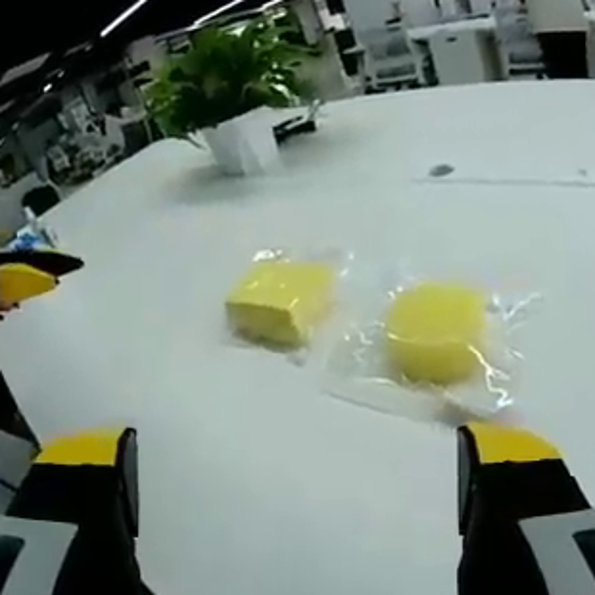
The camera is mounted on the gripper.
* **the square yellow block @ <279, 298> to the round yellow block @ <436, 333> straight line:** 0.150 m
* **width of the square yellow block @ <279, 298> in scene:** 0.101 m
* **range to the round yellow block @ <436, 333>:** 0.273 m
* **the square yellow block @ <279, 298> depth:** 0.368 m
